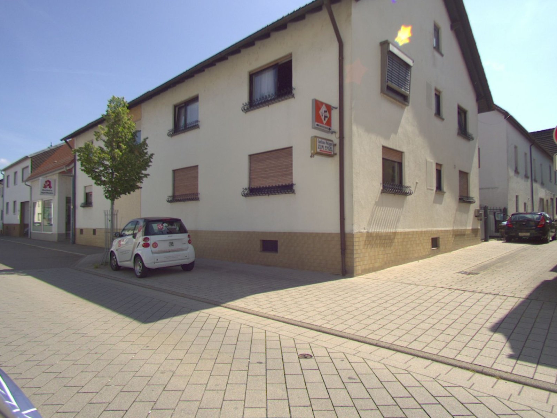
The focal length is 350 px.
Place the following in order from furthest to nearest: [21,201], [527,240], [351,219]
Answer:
[21,201] > [527,240] > [351,219]

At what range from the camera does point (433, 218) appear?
12.3m

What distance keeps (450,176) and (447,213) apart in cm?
151

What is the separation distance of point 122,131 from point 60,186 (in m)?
17.6

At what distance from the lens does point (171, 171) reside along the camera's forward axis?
14.8 meters

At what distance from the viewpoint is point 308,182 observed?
9717 millimetres

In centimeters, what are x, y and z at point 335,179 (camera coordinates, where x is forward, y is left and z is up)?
(910, -148, 74)

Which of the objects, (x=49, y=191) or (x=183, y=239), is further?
(x=49, y=191)

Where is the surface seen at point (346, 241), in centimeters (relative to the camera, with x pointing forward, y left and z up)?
(871, -171, -79)

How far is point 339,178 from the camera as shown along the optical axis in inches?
354

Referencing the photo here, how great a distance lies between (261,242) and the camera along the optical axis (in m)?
11.0

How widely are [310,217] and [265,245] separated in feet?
6.89

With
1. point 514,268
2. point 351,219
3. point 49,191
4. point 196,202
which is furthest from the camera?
point 49,191

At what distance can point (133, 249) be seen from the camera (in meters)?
9.44

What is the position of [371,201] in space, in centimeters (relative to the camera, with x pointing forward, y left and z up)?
(927, -250, 21)

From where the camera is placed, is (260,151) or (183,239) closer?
(183,239)

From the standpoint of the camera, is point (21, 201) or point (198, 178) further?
point (21, 201)

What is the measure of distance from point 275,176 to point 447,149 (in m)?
7.37

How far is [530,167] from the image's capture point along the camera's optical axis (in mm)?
25647

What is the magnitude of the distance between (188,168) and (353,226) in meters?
8.01

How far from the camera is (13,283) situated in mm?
7949

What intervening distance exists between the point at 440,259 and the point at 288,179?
18.0 feet

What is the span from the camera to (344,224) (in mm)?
8749
